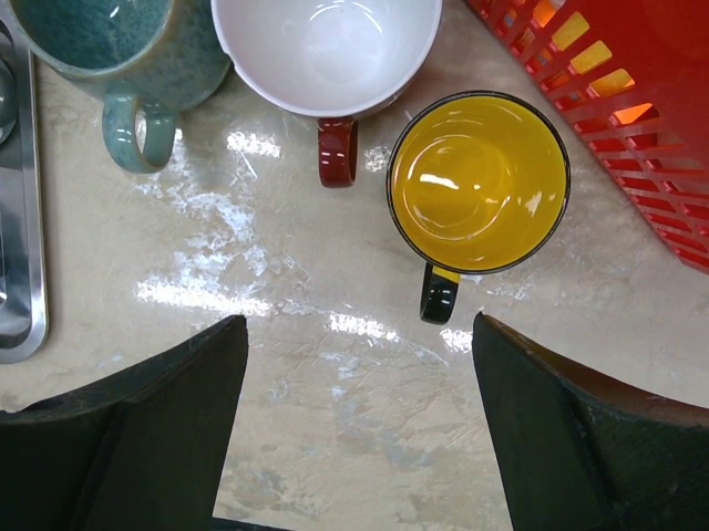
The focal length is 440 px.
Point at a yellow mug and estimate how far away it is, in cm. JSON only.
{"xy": [479, 172], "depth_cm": 28.2}
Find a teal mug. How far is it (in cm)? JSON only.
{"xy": [149, 58], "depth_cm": 21.4}
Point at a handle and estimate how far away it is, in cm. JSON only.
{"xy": [122, 107], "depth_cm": 23.1}
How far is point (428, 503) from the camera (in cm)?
33.4
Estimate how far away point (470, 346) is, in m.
0.312
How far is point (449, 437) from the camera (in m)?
0.324
